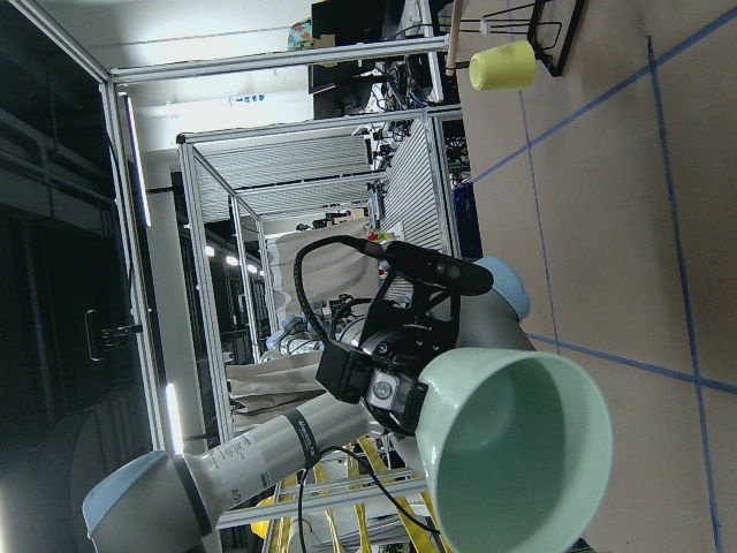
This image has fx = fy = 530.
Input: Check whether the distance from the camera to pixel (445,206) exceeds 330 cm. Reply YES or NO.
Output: NO
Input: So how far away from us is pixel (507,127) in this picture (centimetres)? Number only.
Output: 116.2
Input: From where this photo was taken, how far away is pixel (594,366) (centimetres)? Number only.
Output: 93.1
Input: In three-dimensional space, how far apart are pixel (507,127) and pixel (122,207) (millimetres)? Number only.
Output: 947
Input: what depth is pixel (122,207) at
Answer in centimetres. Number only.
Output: 133.3
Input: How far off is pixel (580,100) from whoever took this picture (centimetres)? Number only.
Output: 84.5
